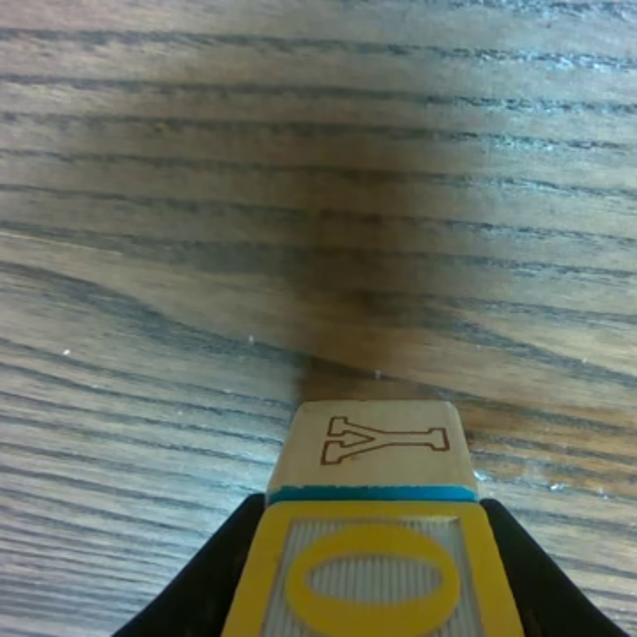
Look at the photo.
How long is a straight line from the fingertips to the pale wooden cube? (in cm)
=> 1.6 centimetres
